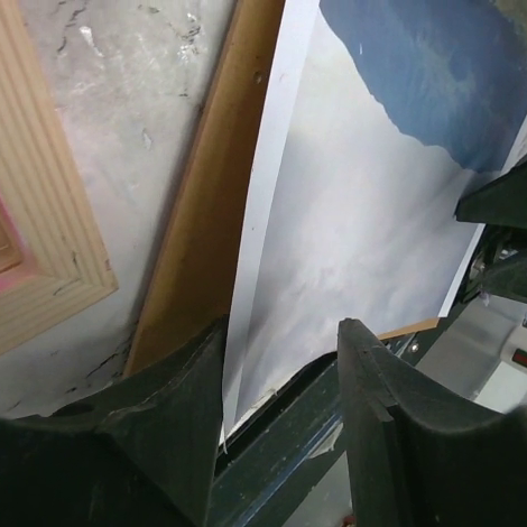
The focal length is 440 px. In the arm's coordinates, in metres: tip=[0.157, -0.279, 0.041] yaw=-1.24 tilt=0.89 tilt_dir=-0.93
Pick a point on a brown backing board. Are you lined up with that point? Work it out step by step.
Brown backing board: at (197, 224)
Spot straight below the gripper: (244, 303)
Offset right in the image ≈ -0.011 m
Offset up in the image ≈ 0.038 m
Image right, in the arm's axes = (cos(yaw), sin(yaw)) = (cos(-1.24), sin(-1.24)) = (0.325, -0.946)
Image up, in the arm's axes = (-sin(yaw), cos(yaw)) = (0.946, 0.325)
Move = offset right * image right + offset up * image up = -0.011 * (0.325, -0.946) + 0.038 * (0.946, 0.325) = (0.032, 0.023) m
New position = tip + move = (0.157, -0.279) + (0.032, 0.023) = (0.189, -0.256) m
Distance to move = sqrt(0.032^2 + 0.023^2) = 0.039 m
Lined up (within 0.02 m)? 0.039 >= 0.02, so no
